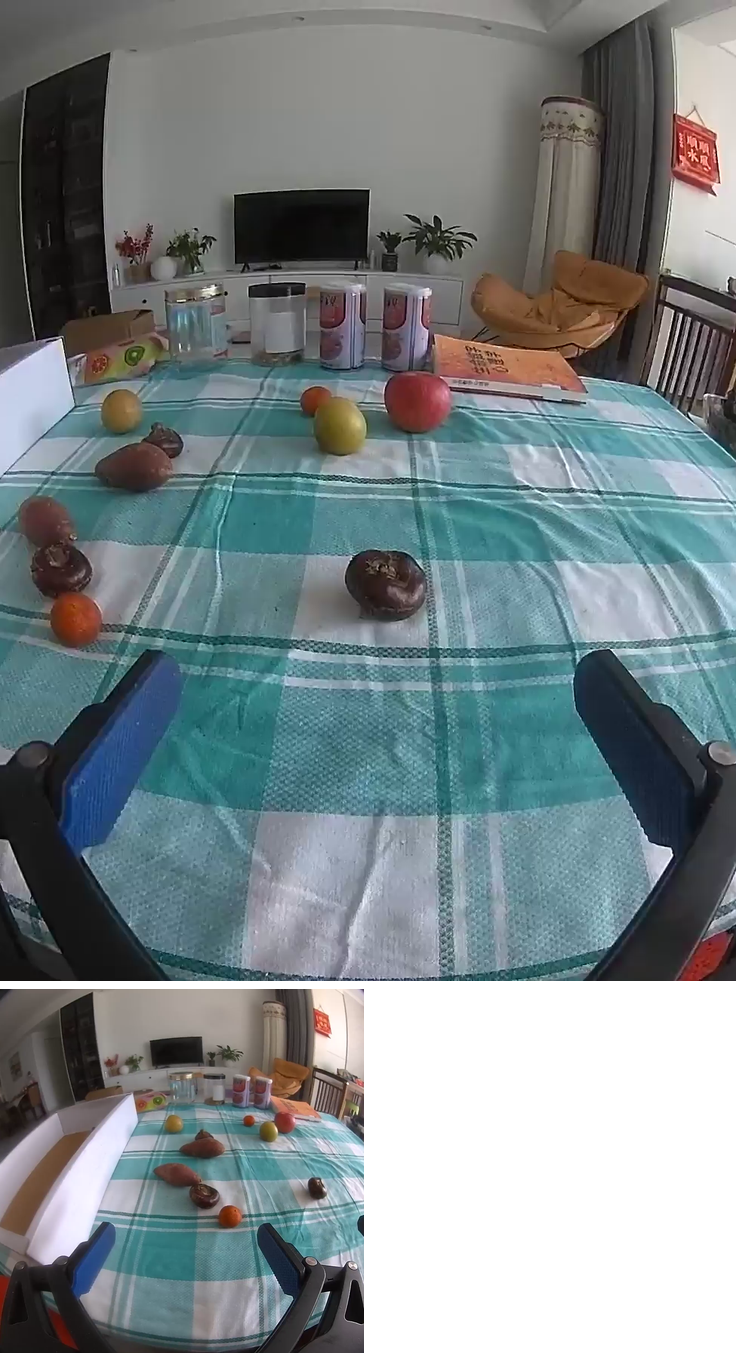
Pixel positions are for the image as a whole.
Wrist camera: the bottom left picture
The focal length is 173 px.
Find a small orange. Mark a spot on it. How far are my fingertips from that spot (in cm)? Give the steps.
Where the fingertips would meet: at (185, 1219), depth: about 13.1 cm
Small orange: at (229, 1216), depth: about 22.1 cm
Ahead = object depth - fingertip depth = 22.1 - 13.1 = 9.0 cm
Right of the fingertips: about 6.0 cm
Down from the fingertips: about 2.2 cm
Total distance = sqrt(ahead^2 + right^2 + down^2) = sqrt(9.0^2 + 6.0^2 + 2.2^2) = 11.0 cm
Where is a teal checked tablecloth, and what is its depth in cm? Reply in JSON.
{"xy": [215, 1269], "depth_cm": 18.8}
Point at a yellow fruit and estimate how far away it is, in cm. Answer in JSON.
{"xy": [173, 1123], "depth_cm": 42.9}
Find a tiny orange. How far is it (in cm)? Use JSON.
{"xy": [248, 1120], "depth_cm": 46.0}
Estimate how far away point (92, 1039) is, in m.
2.035
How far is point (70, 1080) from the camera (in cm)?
251.3
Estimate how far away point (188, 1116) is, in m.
0.532
